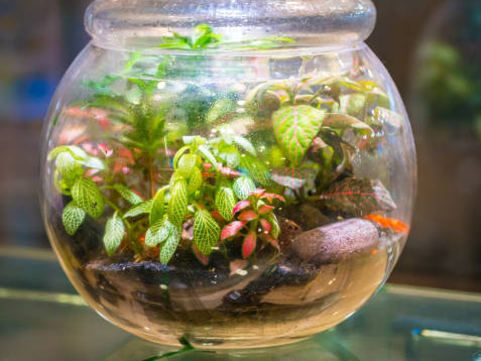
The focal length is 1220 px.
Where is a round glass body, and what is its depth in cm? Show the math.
Location: (227, 190)
Edge pixels: (45, 193), (411, 187)
Apparent size = √((411 - 45)² + (193 - 187)²) = 366 px
Real size ≈ 17.5 cm
Depth = focal length × real size / apparent size = 1220 × 17.5 / 366 = 58.3 cm
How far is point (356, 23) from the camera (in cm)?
62.1
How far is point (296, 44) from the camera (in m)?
0.596
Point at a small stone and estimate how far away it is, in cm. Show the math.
Location: (336, 241)
Edge pixels: (291, 251), (378, 232)
Apparent size = √((378 - 291)² + (251 - 232)²) = 89 px
Real size ≈ 4.2 cm
Depth = focal length × real size / apparent size = 1220 × 4.2 / 89 = 57.6 cm
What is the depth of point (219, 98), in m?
0.578
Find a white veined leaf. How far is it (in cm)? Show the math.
Location: (205, 232)
Edge pixels: (204, 210), (207, 254)
Apparent size = √((207 - 204)² + (254 - 210)²) = 44 px
Real size ≈ 2.0 cm
Depth = focal length × real size / apparent size = 1220 × 2.0 / 44 = 55.5 cm
